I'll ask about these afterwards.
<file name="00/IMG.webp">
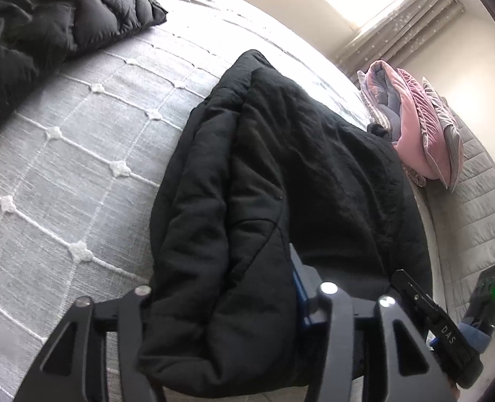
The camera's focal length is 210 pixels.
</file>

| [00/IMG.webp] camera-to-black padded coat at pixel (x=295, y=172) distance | 14.6 cm |
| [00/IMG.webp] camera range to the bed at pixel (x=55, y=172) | 9.5 cm |
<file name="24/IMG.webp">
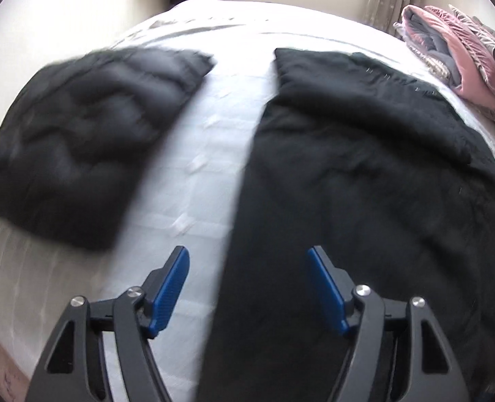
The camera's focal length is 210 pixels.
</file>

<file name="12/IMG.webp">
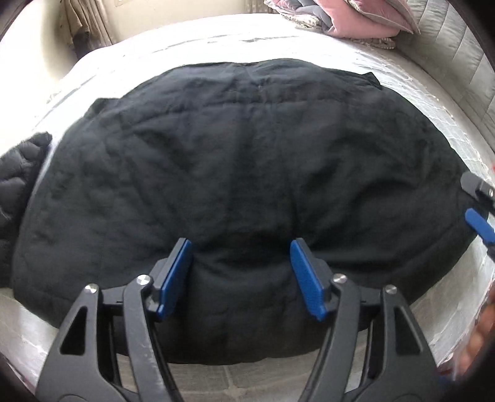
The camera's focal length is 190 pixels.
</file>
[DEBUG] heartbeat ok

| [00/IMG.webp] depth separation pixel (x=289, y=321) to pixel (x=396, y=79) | 63.6 cm |
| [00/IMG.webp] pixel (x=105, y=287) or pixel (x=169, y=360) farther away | pixel (x=105, y=287) |
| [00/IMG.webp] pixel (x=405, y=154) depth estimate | 70.5 cm |
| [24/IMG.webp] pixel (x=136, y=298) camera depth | 6.8 cm |
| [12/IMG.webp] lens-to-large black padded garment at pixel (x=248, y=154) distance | 13.4 cm |
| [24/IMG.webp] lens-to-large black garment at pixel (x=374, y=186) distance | 16.1 cm |
